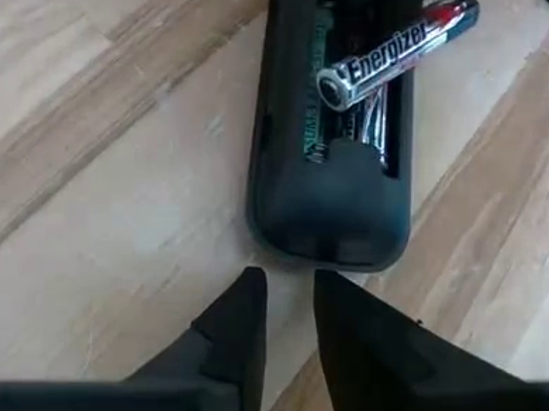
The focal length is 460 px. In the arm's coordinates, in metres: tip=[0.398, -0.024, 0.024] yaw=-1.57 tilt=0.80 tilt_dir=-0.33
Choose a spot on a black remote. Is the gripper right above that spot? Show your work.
Black remote: pixel (331, 224)
Where the gripper would land: (290, 294)
Gap right in the image ≈ 0.003 m
Gap up in the image ≈ 0.013 m
Image right, in the arm's axes = (cos(yaw), sin(yaw)) = (cos(-1.57), sin(-1.57)) = (0.001, -1.000)
Image up, in the arm's axes = (-sin(yaw), cos(yaw)) = (1.000, 0.001)
Move = gap right × image right + gap up × image up = 0.003 × (0.001, -1.000) + 0.013 × (1.000, 0.001) = (0.013, -0.003) m
New position = tip + move = (0.398, -0.024) + (0.013, -0.003) = (0.411, -0.027) m
Length of the move = √(0.013² + (-0.003)²) = 0.013 m
Lined up (within 0.02 m)? 0.013 < 0.02, so yes
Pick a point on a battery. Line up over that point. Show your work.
Battery: pixel (396, 47)
Where the gripper would land: (290, 294)
Gap right in the image ≈ 0.014 m
Gap up in the image ≈ 0.052 m
Image right, in the arm's axes = (cos(yaw), sin(yaw)) = (cos(-1.57), sin(-1.57)) = (0.001, -1.000)
Image up, in the arm's axes = (-sin(yaw), cos(yaw)) = (1.000, 0.001)
Move = gap right × image right + gap up × image up = 0.014 × (0.001, -1.000) + 0.052 × (1.000, 0.001) = (0.052, -0.014) m
New position = tip + move = (0.398, -0.024) + (0.052, -0.014) = (0.450, -0.038) m
Length of the move = √(0.052² + (-0.014)²) = 0.054 m
Lined up to begin with (within 0.02 m)? 0.054 ≥ 0.02, so no
